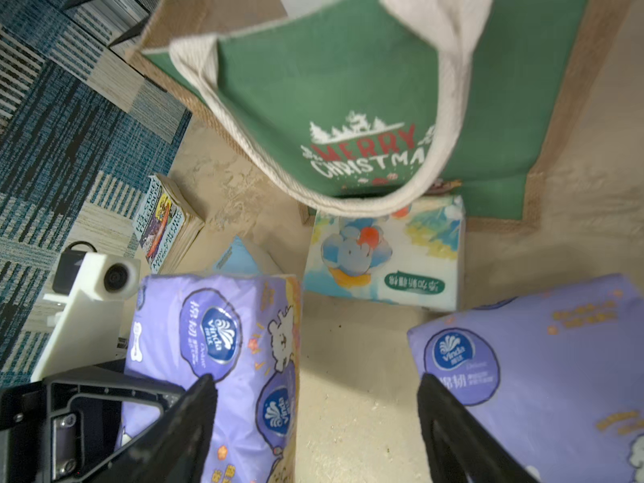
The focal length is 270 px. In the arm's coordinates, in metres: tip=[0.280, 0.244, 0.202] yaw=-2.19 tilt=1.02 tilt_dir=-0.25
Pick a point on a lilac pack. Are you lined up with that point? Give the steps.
Lilac pack: pixel (218, 326)
Spot straight below the gripper: (425, 388)
Error right in the picture ≈ -0.059 m
Error up in the picture ≈ 0.026 m
Picture right, in the arm's axes = (cos(yaw), sin(yaw)) = (cos(-2.19), sin(-2.19)) = (-0.580, -0.814)
Picture up, in the arm's axes = (-sin(yaw), cos(yaw)) = (0.814, -0.580)
Move = error right × picture right + error up × picture up = -0.059 × (-0.580, -0.814) + 0.026 × (0.814, -0.580) = (0.055, 0.033) m
Target = tip + move = (0.280, 0.244) + (0.055, 0.033) = (0.335, 0.277) m
Distance to move = √(0.055² + 0.033²) = 0.064 m
Lined up (within 0.02 m)? 0.064 ≥ 0.02, so no
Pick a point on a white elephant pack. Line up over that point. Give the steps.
White elephant pack: pixel (392, 257)
Spot straight below the gripper: (425, 388)
Error right in the picture ≈ 0.000 m
Error up in the picture ≈ 0.093 m
Picture right, in the arm's axes = (cos(yaw), sin(yaw)) = (cos(-2.19), sin(-2.19)) = (-0.580, -0.814)
Picture up, in the arm's axes = (-sin(yaw), cos(yaw)) = (0.814, -0.580)
Move = error right × picture right + error up × picture up = 0.000 × (-0.580, -0.814) + 0.093 × (0.814, -0.580) = (0.076, -0.054) m
Target = tip + move = (0.280, 0.244) + (0.076, -0.054) = (0.356, 0.190) m
Distance to move = √(0.076² + (-0.054)²) = 0.093 m
Lined up to begin with (within 0.02 m)? 0.093 ≥ 0.02, so no
